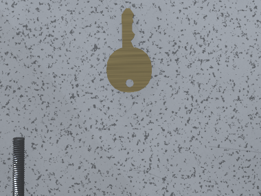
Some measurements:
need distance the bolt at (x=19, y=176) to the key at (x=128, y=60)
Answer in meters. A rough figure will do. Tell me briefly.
A string stretched from the bolt at (x=19, y=176) to the key at (x=128, y=60) would measure 0.08 meters.
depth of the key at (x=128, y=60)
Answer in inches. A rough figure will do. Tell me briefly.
Looking through the camera, the key at (x=128, y=60) is about 8 inches away.
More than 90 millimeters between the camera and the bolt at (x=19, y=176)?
Yes.
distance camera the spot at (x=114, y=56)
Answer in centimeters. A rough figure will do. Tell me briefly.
The range from the camera to the spot at (x=114, y=56) is 21 centimeters.
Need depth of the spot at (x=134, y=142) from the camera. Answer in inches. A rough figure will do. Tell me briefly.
The spot at (x=134, y=142) is at a depth of 9 inches.
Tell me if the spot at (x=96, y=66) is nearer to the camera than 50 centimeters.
Yes.
